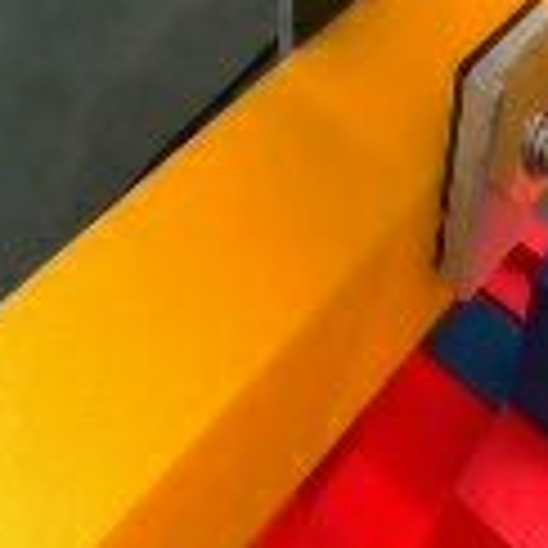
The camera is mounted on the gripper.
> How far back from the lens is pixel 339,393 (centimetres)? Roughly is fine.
It's about 13 cm away.
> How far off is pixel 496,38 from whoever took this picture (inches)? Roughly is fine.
Close to 4 in.
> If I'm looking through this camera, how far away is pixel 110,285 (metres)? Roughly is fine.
Somewhere near 0.11 m.
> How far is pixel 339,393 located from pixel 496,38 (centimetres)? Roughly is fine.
5 cm
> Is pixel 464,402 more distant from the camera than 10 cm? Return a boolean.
true
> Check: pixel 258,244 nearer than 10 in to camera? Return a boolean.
true
